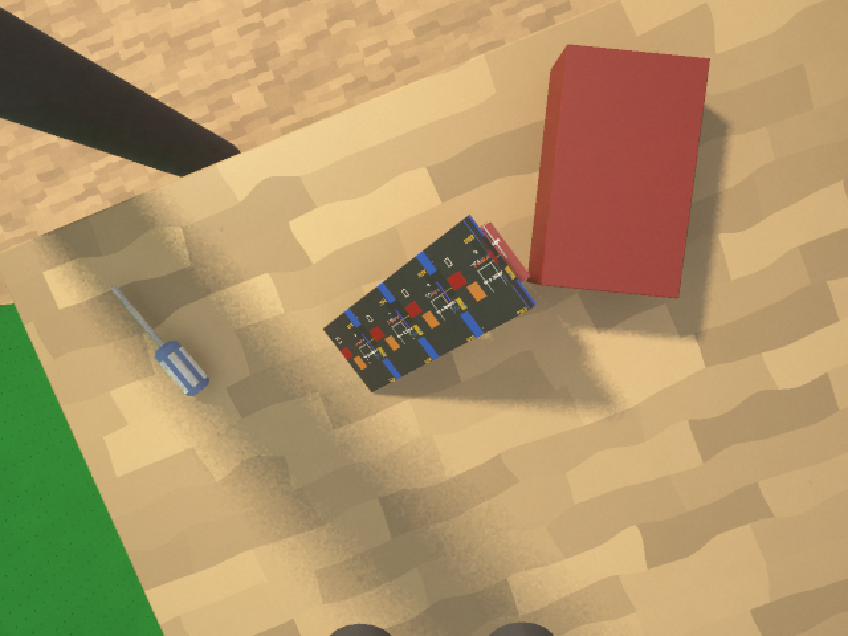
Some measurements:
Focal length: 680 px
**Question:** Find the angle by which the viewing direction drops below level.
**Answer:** About 85°

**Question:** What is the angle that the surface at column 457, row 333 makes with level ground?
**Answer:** About 49°

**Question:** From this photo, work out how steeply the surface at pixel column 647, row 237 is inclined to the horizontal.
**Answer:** About 0°

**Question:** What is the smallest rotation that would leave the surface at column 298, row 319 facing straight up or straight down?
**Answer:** About 0°

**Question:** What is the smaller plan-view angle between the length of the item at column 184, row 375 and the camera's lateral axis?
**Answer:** About 51°

